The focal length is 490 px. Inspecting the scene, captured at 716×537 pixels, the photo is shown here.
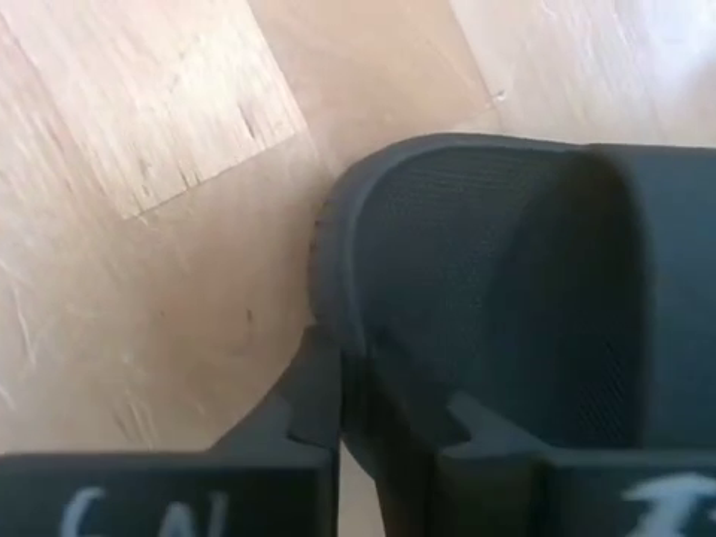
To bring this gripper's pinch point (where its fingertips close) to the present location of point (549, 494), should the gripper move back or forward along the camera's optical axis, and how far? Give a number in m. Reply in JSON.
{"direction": "back", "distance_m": 0.068}

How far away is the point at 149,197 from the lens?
0.102 meters

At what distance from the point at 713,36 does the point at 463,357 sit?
0.399 ft

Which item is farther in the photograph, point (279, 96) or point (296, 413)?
point (279, 96)

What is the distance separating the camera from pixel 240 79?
0.107 m

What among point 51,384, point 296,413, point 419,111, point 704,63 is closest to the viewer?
point 296,413

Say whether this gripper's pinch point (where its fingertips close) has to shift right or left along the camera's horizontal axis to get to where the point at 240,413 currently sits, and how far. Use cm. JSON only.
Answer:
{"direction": "left", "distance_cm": 2.8}

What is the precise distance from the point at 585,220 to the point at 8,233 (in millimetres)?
123

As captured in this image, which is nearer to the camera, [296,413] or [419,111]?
[296,413]

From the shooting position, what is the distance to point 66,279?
0.320ft

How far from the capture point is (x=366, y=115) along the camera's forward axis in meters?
0.116

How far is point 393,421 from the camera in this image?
0.078 meters

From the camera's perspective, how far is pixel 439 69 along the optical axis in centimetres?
12.1

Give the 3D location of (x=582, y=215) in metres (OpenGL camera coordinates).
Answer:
(0.048, 0.011, -0.108)

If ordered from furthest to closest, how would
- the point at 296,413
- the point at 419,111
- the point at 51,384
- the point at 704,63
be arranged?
1. the point at 704,63
2. the point at 419,111
3. the point at 51,384
4. the point at 296,413

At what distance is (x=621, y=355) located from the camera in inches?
4.00

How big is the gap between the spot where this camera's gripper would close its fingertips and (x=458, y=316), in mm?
23

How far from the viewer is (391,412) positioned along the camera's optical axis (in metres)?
0.078

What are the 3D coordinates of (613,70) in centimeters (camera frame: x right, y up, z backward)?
(7.0, 5.4, -13.7)

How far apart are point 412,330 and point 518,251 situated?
3.1 centimetres

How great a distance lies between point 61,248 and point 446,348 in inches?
3.43

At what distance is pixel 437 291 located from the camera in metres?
0.110

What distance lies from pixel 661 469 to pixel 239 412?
92 mm

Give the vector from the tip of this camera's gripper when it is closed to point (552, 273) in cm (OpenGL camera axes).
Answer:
(4.3, 1.6, -0.2)

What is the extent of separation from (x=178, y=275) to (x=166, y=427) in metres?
0.035

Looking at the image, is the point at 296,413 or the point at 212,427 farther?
the point at 212,427

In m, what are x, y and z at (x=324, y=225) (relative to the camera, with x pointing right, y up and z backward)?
(-0.008, 0.009, -0.106)
